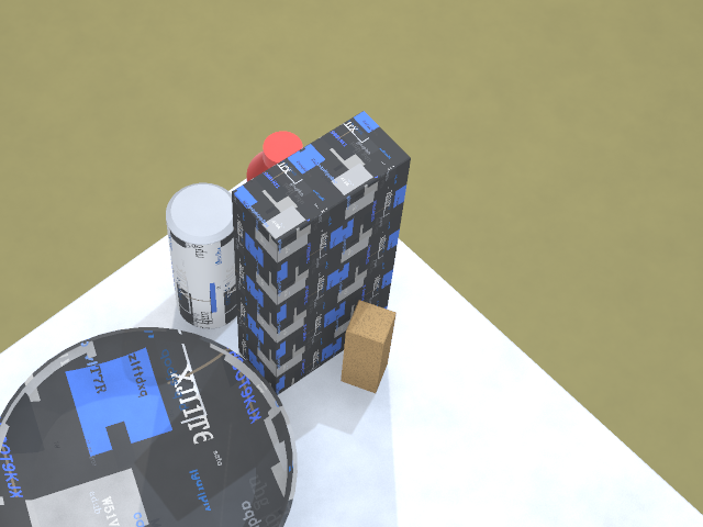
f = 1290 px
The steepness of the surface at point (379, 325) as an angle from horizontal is 0°.
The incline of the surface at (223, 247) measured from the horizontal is 90°.
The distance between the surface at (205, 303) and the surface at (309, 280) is 134 millimetres.
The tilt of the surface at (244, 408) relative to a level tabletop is 34°.
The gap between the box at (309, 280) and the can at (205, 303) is 23 millimetres.
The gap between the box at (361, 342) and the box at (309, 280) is 5 millimetres.
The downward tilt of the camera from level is 58°.
